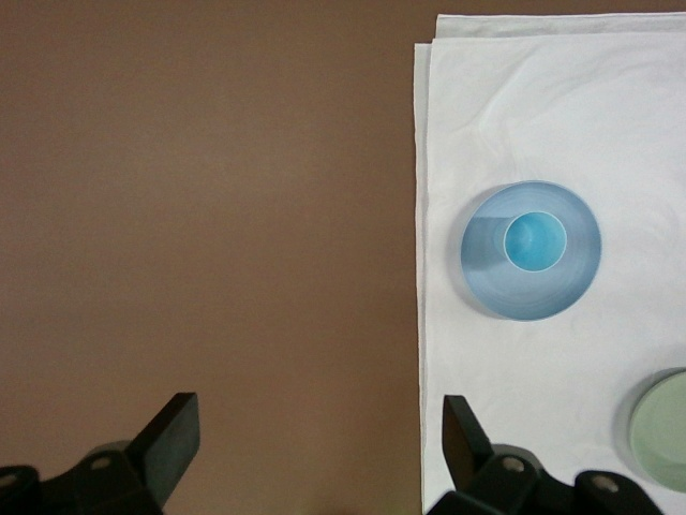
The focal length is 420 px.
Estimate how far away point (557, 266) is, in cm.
59.2
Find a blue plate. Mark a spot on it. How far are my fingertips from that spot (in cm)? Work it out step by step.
Where the fingertips would meet: pixel (320, 419), depth ≈ 16.4 cm
Blue plate: pixel (488, 283), depth ≈ 59.6 cm
Ahead = object depth − fingertip depth = 59.6 − 16.4 = 43.2 cm
Right of the fingertips ≈ 21.4 cm
Down from the fingertips ≈ -3.1 cm
Straight-line distance = √(ahead² + right² + down²) = √(43.2² + 21.4² + (-3.1)²) = 48.3 cm
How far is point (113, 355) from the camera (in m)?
0.65
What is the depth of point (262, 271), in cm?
61.9
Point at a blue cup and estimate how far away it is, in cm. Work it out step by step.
Position in the image: (535, 241)
Edges: (535, 212), (535, 270)
Size in the image = 270 − 212 = 58 px
Physical size ≈ 8.1 cm
Depth = focal length × physical size ÷ size in the image = 420 × 8.1 ÷ 58 = 58.7 cm
